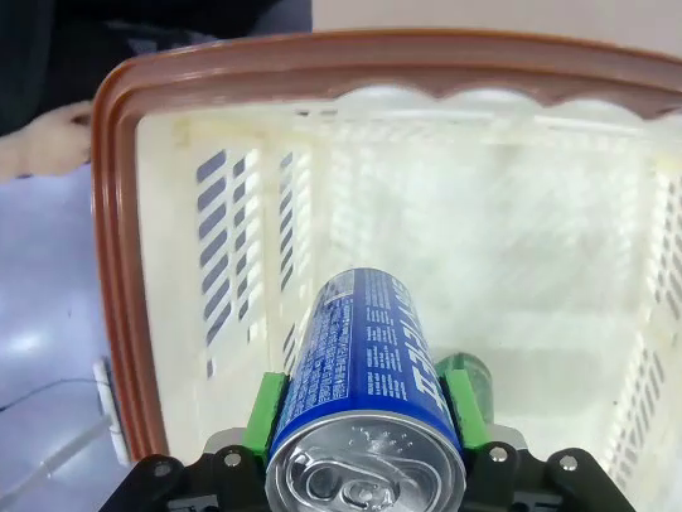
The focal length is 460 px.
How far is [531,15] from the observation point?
0.257 meters

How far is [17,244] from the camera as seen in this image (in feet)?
5.065

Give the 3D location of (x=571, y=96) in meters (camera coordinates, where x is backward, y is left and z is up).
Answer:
(-0.090, -0.052, 0.036)

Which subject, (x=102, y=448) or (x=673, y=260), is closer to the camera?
(x=673, y=260)

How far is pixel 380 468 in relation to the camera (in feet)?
0.332

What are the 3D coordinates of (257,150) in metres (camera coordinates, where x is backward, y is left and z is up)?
(-0.218, 0.041, 0.052)

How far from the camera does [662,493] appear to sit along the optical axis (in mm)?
182

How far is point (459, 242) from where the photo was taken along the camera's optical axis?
300 mm

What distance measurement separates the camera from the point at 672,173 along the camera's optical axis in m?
0.223

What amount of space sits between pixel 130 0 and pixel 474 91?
2.045 ft

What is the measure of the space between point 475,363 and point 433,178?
0.421 feet

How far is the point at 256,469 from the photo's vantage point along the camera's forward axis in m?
0.096

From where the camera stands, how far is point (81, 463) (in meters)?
1.707

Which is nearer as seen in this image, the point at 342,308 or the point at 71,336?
the point at 342,308

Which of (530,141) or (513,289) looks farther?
(513,289)

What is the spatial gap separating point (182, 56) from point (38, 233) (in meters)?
1.793

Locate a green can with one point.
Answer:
(477, 381)

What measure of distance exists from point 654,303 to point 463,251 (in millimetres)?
135
